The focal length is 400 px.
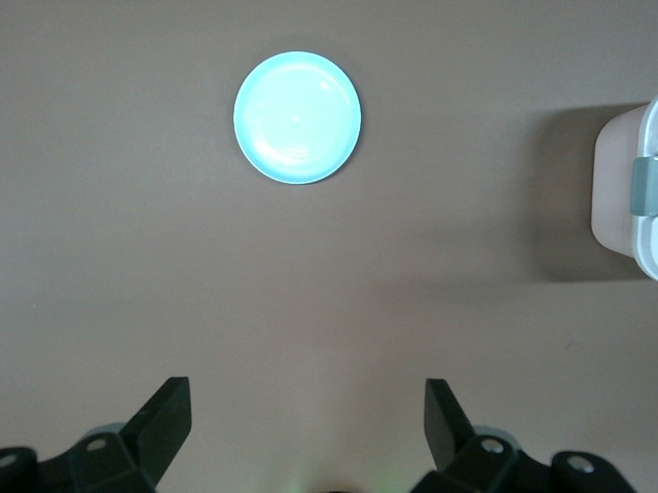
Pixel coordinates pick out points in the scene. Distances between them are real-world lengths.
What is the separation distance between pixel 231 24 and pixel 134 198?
0.992ft

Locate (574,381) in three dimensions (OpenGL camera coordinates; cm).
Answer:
(39.0, -21.1, -63.6)

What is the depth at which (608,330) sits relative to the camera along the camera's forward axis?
620 millimetres

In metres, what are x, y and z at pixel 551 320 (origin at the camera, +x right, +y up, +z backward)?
(0.345, -0.110, -0.622)

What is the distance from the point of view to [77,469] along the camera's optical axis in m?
0.095

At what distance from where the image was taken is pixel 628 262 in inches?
23.65

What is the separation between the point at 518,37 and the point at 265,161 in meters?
0.402

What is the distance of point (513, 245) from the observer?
0.606 meters

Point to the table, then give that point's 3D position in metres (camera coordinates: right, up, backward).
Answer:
(306, 432), at (-0.043, -0.310, -0.675)

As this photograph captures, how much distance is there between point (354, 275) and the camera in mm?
626

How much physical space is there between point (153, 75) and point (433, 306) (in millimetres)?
553

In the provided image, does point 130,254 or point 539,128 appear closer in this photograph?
point 539,128

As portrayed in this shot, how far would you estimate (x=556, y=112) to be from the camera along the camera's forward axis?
1.875ft

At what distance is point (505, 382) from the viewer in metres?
0.642

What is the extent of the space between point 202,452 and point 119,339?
0.796 feet

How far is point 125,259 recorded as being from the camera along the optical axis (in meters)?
0.641

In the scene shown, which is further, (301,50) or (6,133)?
(6,133)

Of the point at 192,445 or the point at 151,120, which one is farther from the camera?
the point at 192,445
